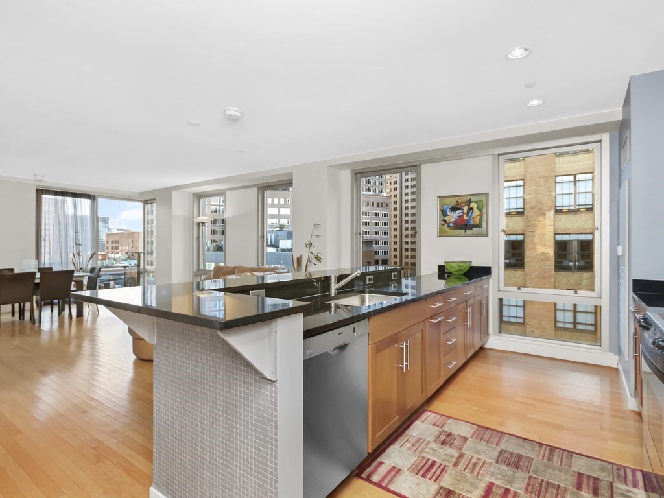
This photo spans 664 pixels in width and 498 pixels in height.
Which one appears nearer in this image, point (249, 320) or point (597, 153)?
point (249, 320)

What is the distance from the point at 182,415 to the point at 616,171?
4.47 metres

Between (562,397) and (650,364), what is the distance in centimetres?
178

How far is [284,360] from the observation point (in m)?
1.31

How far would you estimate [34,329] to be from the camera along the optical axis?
17.6 ft

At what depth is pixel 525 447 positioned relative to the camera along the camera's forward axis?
88.3 inches

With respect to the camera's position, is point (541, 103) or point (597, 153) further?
point (597, 153)

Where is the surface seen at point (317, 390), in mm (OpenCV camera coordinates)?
(-65, 624, 1561)

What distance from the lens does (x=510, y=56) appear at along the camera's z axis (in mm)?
2457

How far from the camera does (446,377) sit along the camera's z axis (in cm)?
301

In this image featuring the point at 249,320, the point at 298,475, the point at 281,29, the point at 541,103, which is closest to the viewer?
the point at 249,320

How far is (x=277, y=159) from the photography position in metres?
5.49

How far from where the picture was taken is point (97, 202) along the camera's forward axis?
8430 mm

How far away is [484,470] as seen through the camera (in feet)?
6.57

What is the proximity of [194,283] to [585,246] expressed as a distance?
416 cm

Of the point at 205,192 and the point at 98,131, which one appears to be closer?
the point at 98,131

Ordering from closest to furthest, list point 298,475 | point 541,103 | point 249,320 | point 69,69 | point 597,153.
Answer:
point 249,320, point 298,475, point 69,69, point 541,103, point 597,153

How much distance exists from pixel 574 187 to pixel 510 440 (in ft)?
10.1

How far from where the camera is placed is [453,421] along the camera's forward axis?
257cm

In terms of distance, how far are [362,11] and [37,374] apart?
14.0ft

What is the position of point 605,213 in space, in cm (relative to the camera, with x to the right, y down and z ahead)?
(290, -38, 375)

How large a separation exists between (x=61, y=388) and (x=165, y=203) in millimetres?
5641

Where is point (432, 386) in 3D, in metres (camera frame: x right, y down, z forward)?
(0.78, 1.07, 2.74)
